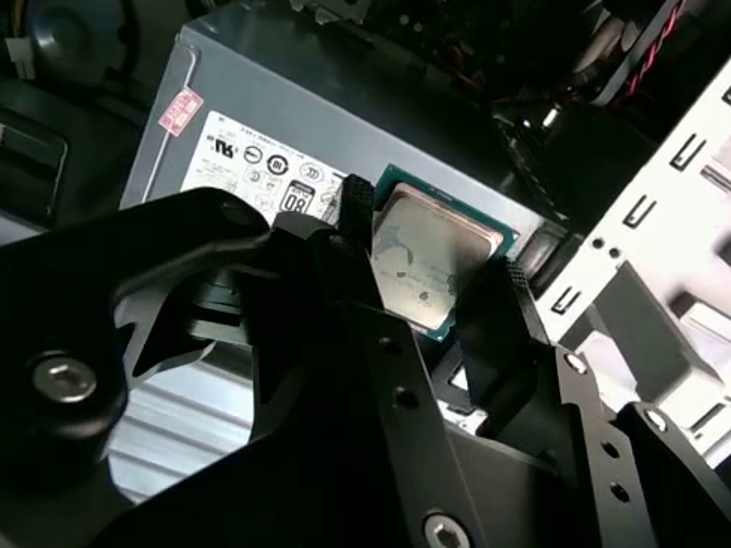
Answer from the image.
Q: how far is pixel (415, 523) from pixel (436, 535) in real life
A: 0.3 cm
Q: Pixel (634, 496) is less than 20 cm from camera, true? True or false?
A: True
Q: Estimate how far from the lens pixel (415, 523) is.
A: 6.1 cm
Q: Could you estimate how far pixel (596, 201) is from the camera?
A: 19.9 cm
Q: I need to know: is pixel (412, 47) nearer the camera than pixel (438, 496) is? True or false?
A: False
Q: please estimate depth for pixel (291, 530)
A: 6.5 cm
